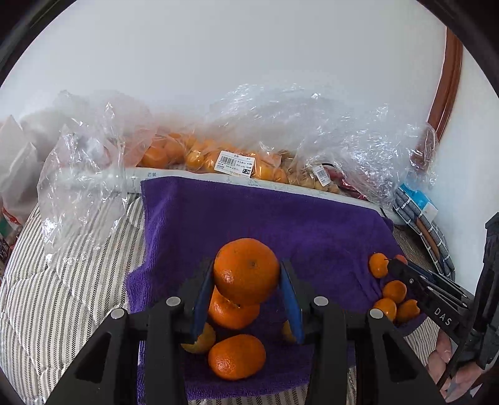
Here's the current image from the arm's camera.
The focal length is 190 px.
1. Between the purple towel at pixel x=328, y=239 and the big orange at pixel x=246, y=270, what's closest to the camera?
That would be the big orange.
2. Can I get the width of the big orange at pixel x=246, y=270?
3.9 centimeters
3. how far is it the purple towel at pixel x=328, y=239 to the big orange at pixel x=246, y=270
About 17.6 centimeters.
